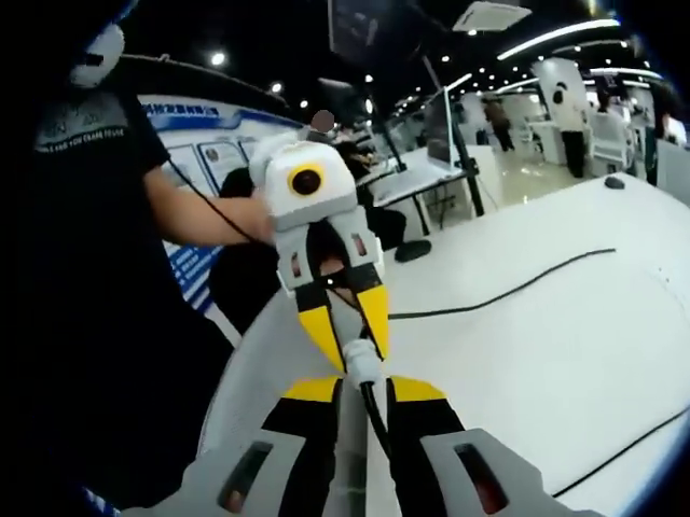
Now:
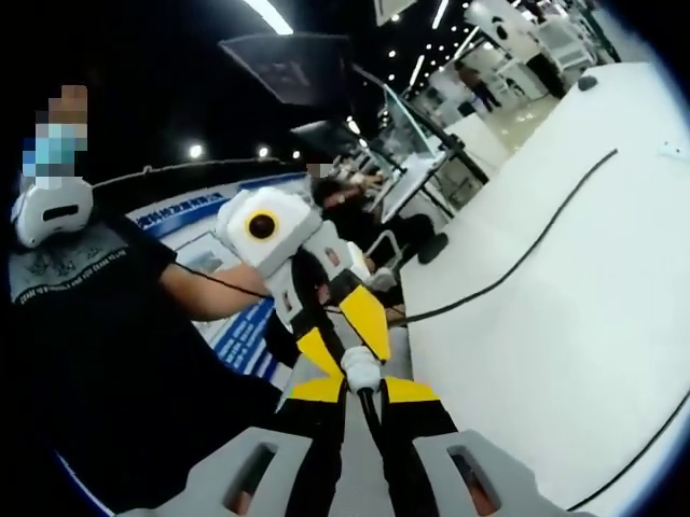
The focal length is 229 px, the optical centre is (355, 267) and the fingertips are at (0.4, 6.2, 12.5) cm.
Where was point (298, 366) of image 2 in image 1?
[258, 324]
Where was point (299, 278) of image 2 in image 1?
[312, 247]
